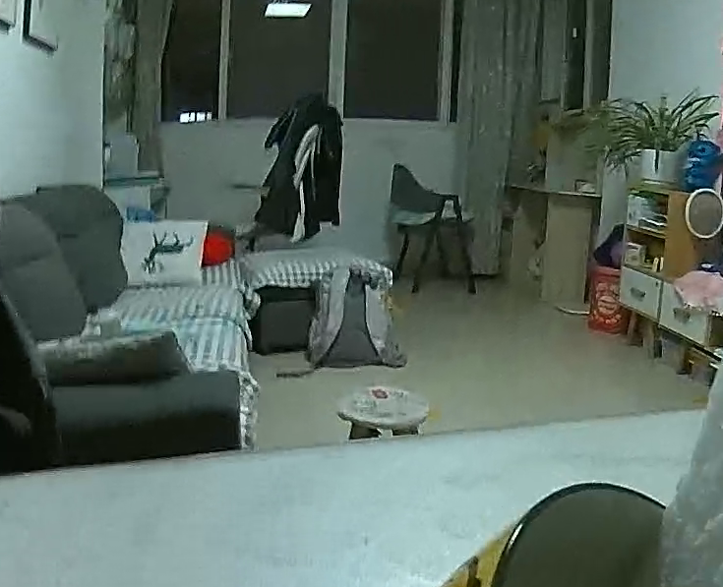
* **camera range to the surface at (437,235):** 4.60 m.
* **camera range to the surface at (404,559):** 0.31 m.
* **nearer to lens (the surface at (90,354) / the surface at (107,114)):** The surface at (90,354).
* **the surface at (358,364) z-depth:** 3.10 m.
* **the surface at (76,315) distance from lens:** 2.16 m.
